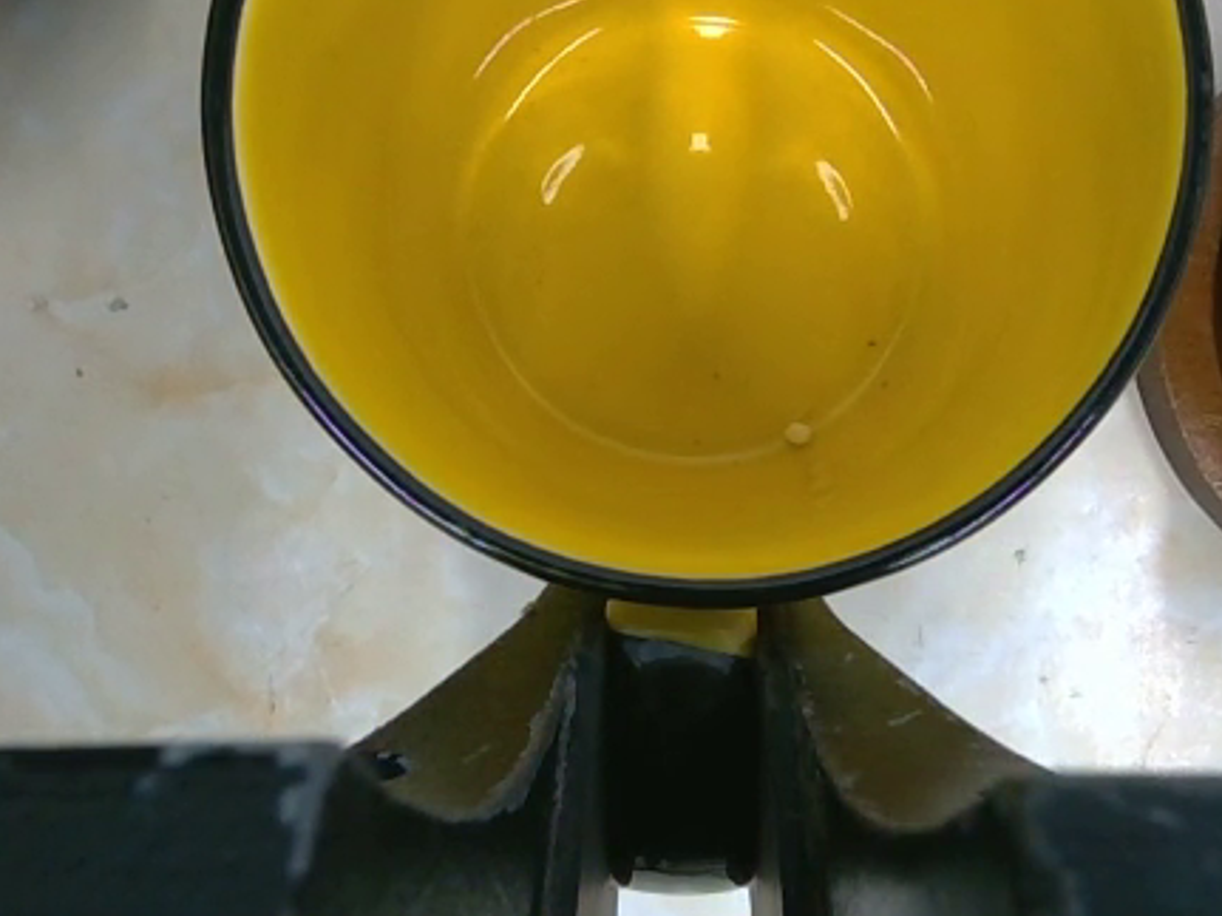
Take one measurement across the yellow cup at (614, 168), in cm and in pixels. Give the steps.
Real size ≈ 8.5 cm
Opposite edges: (211, 168), (1200, 168)
Size in pixels = 1200 - 211 = 989 px
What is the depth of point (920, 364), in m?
0.138
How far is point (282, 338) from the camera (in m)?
0.093
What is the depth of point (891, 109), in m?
0.146
